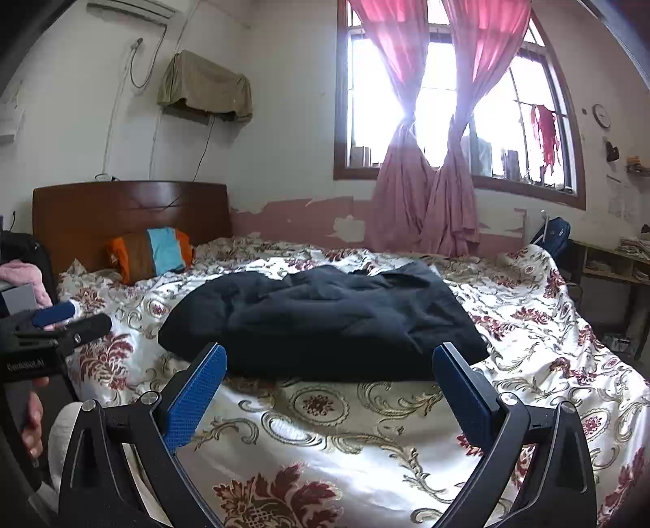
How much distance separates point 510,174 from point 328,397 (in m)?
1.618

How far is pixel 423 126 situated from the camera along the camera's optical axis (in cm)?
129.1

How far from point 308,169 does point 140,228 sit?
112.8cm

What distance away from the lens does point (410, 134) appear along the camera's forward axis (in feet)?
4.245

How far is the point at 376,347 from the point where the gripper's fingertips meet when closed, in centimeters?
19.7

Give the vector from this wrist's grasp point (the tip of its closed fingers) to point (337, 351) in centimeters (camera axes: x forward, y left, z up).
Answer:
(18.8, -1.3, -6.3)

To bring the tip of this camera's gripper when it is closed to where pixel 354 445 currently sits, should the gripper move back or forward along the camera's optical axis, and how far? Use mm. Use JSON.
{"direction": "forward", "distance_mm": 99}

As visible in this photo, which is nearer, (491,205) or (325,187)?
(491,205)

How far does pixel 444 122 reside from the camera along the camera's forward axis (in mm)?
1226

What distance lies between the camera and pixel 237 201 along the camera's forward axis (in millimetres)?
1822

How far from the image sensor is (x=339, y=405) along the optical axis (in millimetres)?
294

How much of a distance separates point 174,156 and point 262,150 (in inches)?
26.01

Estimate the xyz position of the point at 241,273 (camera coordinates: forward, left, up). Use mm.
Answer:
(565, 200, 2)

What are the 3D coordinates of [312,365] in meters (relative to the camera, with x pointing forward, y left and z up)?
(0.325, 0.019, -0.124)

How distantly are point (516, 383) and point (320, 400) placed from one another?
0.350 metres

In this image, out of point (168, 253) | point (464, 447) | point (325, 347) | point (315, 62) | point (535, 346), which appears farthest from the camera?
point (315, 62)

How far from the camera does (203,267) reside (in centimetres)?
121.0

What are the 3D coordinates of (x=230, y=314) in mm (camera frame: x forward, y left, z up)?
(396, 161, -66)

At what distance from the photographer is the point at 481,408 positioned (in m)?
0.062

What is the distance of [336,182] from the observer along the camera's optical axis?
1541 millimetres

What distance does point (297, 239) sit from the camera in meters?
1.721

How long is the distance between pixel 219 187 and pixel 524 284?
2.041 metres

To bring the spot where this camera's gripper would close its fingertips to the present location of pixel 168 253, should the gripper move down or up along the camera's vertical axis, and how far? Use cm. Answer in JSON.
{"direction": "up", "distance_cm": 14.8}

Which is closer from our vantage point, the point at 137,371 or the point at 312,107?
the point at 137,371

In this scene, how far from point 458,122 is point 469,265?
2.939ft

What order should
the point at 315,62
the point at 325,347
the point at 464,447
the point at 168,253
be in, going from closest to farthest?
the point at 464,447
the point at 325,347
the point at 168,253
the point at 315,62

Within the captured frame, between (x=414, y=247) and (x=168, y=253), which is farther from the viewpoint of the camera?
(x=414, y=247)
